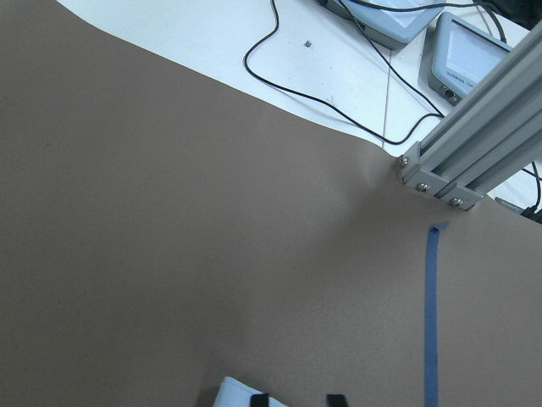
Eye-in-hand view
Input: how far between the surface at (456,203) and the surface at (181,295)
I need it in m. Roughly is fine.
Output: 0.24
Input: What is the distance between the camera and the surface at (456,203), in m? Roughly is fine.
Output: 0.33
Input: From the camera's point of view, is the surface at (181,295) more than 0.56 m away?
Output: no
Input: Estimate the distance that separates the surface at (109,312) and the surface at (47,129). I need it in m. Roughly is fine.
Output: 0.13
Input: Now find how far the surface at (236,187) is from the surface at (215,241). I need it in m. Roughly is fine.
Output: 0.05
